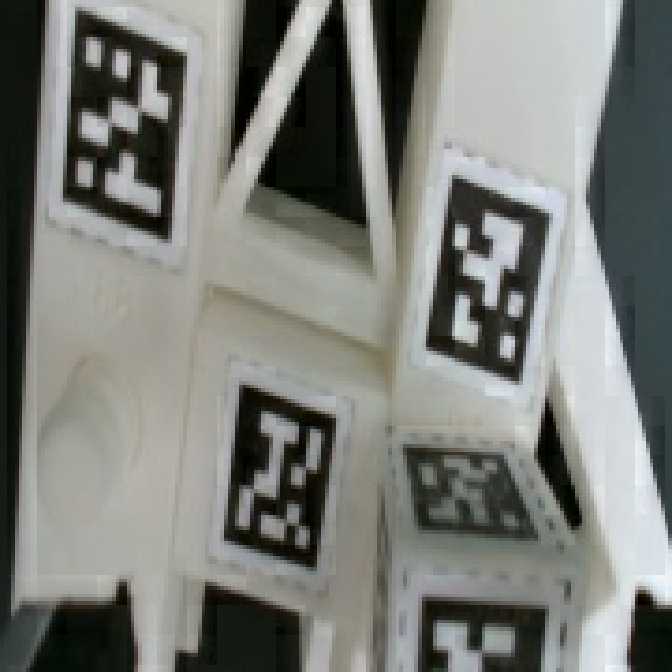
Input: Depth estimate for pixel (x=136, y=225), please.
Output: 111 mm
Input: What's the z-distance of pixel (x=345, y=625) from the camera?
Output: 126 mm
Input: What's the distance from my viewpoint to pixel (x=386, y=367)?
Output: 122 mm
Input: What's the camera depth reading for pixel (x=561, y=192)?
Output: 112 mm
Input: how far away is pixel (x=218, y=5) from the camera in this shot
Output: 105 mm
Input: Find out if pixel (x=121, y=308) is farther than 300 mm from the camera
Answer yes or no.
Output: no
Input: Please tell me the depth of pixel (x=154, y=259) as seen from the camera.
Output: 112 mm
